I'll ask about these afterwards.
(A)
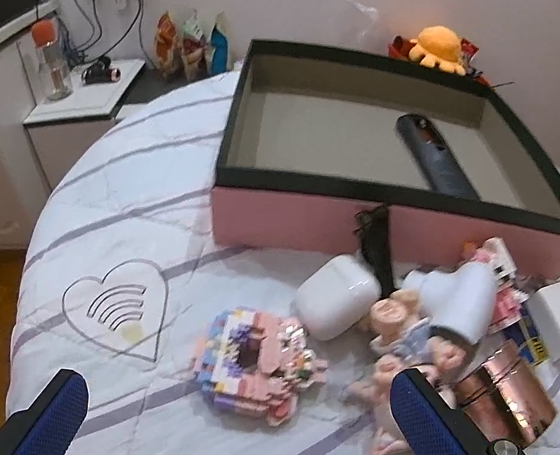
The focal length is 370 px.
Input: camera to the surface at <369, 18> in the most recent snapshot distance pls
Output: 93.3 centimetres
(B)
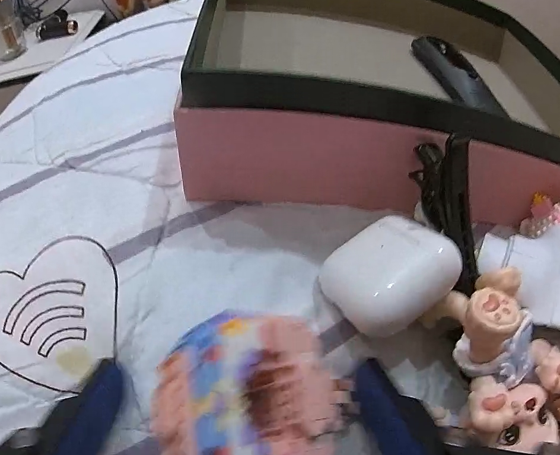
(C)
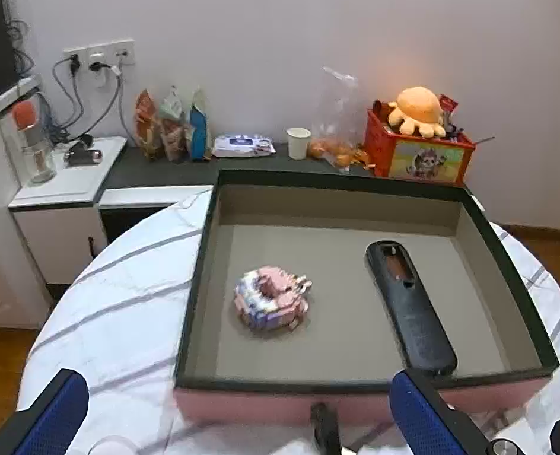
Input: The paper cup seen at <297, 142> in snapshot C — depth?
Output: 114.4 centimetres
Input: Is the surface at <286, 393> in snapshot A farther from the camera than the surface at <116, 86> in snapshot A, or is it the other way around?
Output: the surface at <116, 86> in snapshot A
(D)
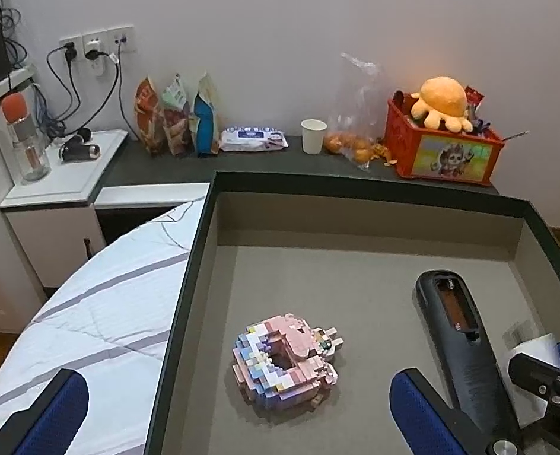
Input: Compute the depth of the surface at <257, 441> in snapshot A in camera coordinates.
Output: 14.8 centimetres
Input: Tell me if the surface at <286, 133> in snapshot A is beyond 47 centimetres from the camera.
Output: no
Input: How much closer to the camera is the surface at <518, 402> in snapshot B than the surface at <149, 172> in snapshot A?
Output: 18.9 centimetres
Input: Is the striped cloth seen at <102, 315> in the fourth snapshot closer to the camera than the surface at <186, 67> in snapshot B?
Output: no
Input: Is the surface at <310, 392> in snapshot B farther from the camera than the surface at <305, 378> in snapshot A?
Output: no
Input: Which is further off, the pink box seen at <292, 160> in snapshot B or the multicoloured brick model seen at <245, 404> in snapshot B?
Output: the pink box
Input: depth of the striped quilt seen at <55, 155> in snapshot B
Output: 15.3 centimetres
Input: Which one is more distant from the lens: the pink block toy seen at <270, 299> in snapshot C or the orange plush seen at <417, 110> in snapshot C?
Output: the orange plush
